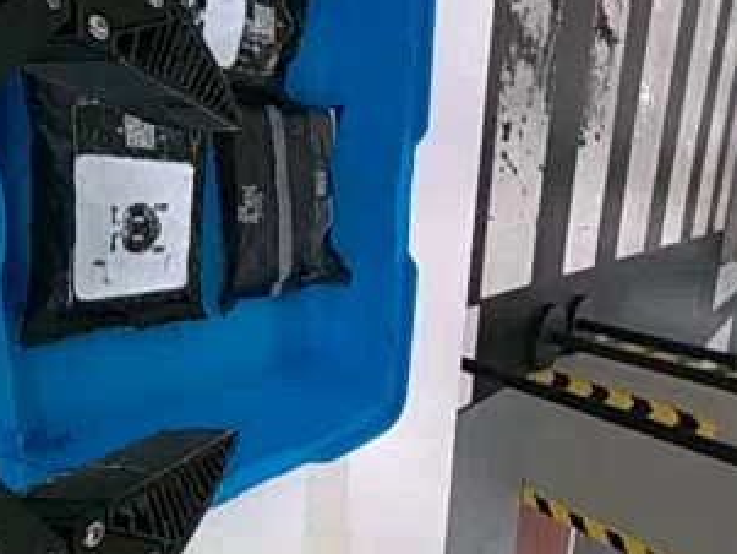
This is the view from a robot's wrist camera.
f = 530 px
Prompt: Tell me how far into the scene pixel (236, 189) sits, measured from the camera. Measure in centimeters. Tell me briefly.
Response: The z-distance from the camera to pixel (236, 189) is 30.6cm.

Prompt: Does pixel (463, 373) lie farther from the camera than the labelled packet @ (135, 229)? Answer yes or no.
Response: Yes.

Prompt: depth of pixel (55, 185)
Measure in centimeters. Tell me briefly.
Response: The camera sees pixel (55, 185) at a depth of 24.2cm.

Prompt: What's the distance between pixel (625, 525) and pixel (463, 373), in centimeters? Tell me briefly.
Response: The segment joining pixel (625, 525) and pixel (463, 373) has a length of 111.4cm.

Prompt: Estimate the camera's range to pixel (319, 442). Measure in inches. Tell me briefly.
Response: From the lens, pixel (319, 442) is about 13.1in away.

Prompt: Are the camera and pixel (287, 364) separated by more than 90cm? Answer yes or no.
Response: No.

